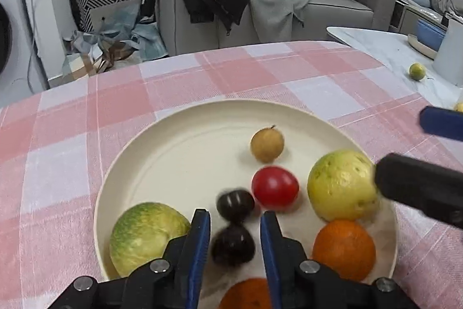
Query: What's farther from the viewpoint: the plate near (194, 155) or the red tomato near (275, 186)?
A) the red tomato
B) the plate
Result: B
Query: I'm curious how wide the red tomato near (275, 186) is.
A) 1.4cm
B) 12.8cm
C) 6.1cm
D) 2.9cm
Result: D
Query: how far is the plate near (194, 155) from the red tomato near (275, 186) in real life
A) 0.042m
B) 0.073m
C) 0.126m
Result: B
